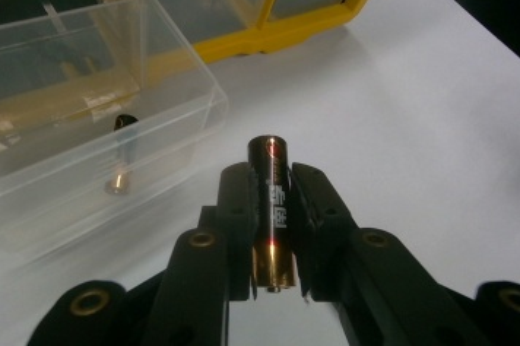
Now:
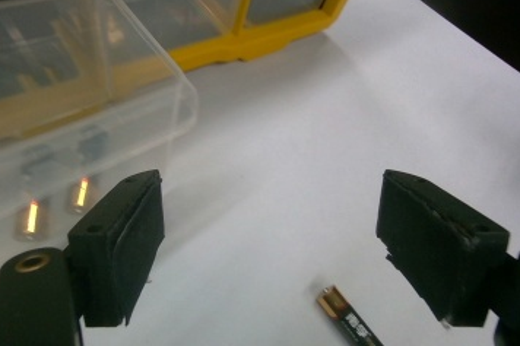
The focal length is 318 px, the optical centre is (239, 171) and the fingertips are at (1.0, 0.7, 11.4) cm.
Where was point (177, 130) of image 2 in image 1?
[207, 132]
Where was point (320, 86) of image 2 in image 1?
[336, 81]
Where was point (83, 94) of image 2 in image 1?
[116, 81]
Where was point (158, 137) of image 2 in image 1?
[189, 139]
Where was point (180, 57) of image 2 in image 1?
[205, 50]
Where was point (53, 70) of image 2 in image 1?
[92, 60]
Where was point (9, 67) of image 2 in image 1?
[54, 56]
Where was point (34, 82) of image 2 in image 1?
[75, 70]
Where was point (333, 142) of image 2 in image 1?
[344, 137]
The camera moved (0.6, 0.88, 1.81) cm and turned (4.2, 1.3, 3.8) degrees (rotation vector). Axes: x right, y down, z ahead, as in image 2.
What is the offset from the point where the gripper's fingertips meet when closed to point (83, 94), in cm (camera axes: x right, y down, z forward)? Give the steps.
Match in image 1: (116, 81)
Lens distortion: small
Corrected for the turn = (116, 81) rotated by (-4.2, -1.3, -3.8) degrees = (105, 113)
Parallax in x = 105 − 83 = 22 px
Pixels from centre = 105 − 239 = -134 px
Depth = (focal length × move right − pixels from centre × move ahead) / parallax = (318 × 0.6 − (-134) × 1.81) / 22 = (190.8 − (-242.54)) / 22 = 433.34 / 22 = 19.7 cm
Right of the camera = (x − centre x) × depth / focal length = (83 − 239) × 19.7 / 318 = -9.7 cm
Down from the camera = (y − centre y) × depth / focal length = (94 − 171) × 19.7 / 318 = -4.8 cm
Offset = (right, down, depth) − fingertips = (-9.7, -4.8, 19.7) − (1.0, 0.7, 11.4) = (-10.7, -5.5, 8.3) cm
Between the fingers? no
